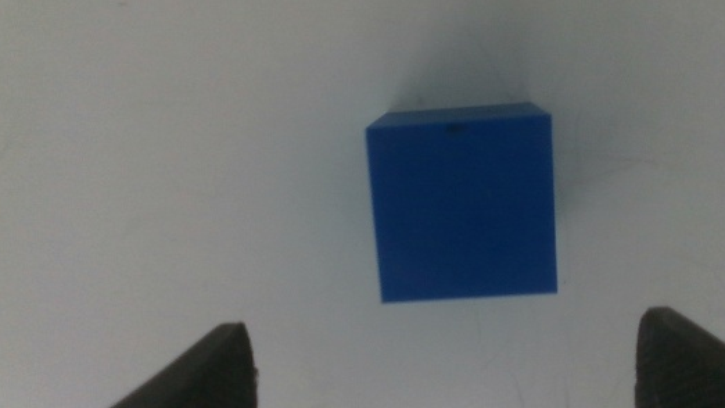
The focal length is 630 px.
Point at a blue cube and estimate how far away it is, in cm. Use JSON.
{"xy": [462, 203], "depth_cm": 16.7}
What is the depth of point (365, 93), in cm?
20.9
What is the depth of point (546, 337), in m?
0.23
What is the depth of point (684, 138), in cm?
21.0
